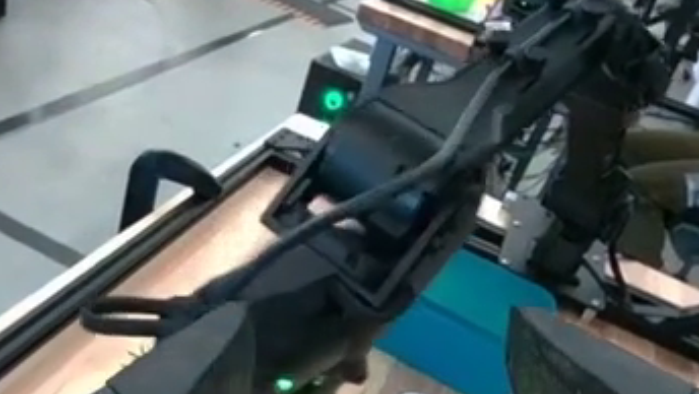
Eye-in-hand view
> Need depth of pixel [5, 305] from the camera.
It's about 63.7 in away.
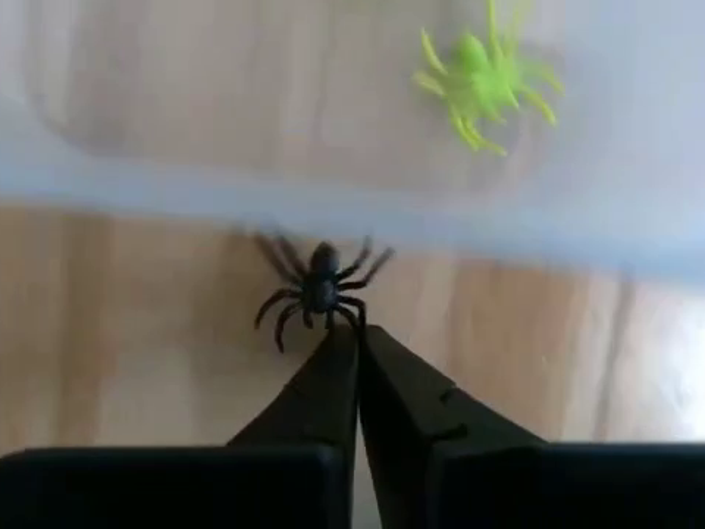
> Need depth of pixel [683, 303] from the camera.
It's about 5.0 in away.
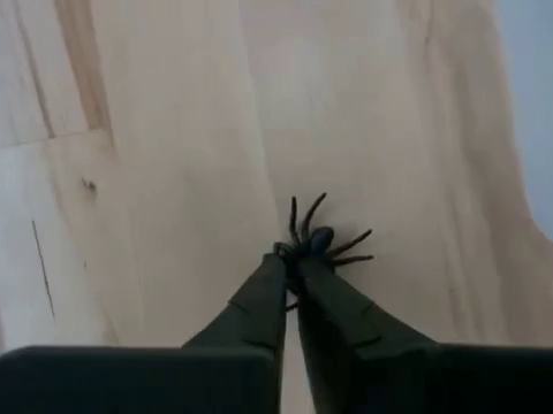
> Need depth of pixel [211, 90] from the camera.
It's about 4.3 in away.
